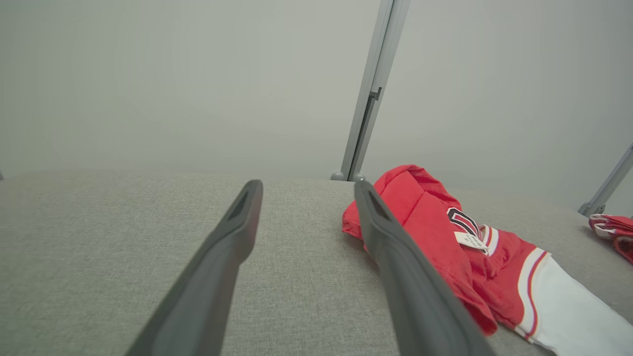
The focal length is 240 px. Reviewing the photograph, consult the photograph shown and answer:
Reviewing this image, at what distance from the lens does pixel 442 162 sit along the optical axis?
0.790 m

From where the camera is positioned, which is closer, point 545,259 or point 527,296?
point 527,296

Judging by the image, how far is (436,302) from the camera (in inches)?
2.30

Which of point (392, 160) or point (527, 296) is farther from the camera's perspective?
point (392, 160)

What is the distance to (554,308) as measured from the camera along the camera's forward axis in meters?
0.235

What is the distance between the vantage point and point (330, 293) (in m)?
0.219

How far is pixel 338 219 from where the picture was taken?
32.1 centimetres

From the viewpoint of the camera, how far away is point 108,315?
0.173m

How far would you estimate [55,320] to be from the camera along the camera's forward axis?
162mm

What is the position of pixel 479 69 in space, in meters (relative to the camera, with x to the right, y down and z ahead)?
(0.454, -0.280, 0.664)

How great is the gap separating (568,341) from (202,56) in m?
0.757

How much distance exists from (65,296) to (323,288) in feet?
0.688

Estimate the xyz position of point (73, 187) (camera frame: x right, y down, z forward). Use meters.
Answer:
(-0.332, 0.024, 0.318)

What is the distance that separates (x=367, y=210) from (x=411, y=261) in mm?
24

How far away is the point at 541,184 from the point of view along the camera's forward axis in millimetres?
885

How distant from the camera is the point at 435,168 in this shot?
79.4 centimetres

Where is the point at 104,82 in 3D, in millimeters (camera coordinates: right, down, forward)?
(-513, -212, 568)

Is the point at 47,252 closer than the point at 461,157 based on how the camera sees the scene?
Yes

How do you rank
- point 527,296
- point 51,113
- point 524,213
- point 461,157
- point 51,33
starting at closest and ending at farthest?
point 527,296, point 524,213, point 51,33, point 51,113, point 461,157

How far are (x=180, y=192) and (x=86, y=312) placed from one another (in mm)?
180

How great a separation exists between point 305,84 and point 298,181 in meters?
0.324

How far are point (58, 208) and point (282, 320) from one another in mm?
298

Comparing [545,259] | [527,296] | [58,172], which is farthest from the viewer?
[58,172]
